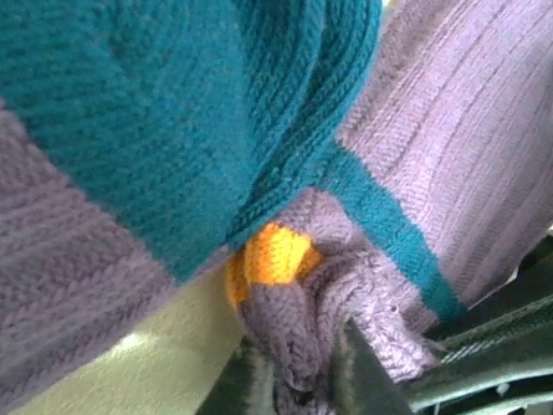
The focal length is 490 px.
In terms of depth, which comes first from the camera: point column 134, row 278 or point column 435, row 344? point column 134, row 278
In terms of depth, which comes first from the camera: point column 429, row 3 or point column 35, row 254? point column 35, row 254
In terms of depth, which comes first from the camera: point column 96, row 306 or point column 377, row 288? point column 96, row 306
